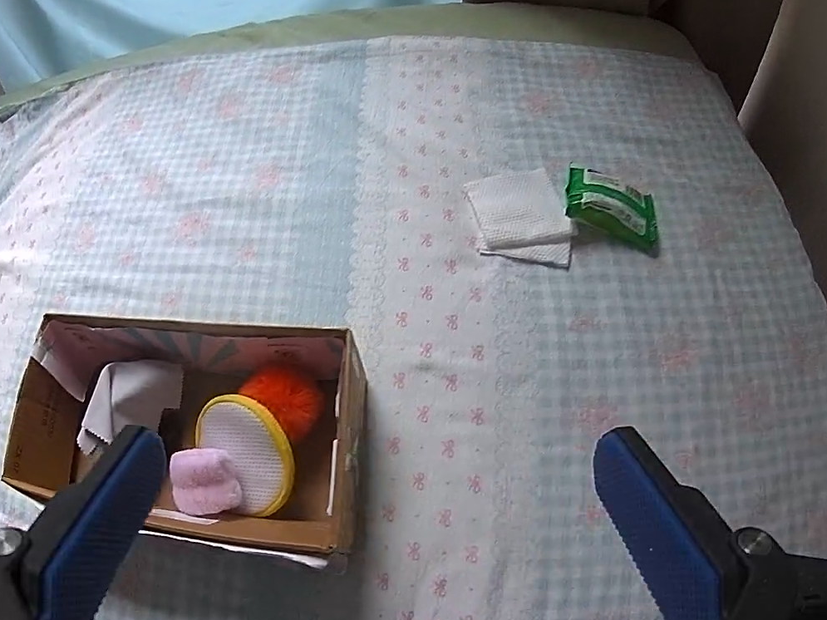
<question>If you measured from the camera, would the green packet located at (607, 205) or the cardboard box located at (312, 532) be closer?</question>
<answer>The cardboard box</answer>
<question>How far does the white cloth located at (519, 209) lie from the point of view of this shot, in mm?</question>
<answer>525 millimeters</answer>
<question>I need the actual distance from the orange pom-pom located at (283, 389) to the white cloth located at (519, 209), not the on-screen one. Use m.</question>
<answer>0.307 meters</answer>
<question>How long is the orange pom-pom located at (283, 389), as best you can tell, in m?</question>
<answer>0.064 meters</answer>
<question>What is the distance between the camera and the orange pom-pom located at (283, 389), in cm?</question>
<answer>40.5 centimeters</answer>
